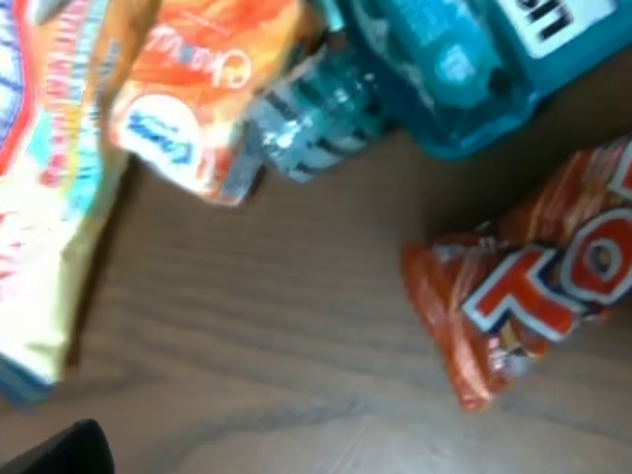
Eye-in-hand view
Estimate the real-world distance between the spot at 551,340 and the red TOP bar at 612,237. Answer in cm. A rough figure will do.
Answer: 3
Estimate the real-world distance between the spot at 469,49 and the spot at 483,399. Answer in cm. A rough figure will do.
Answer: 9
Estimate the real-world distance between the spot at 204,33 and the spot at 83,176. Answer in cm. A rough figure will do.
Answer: 7
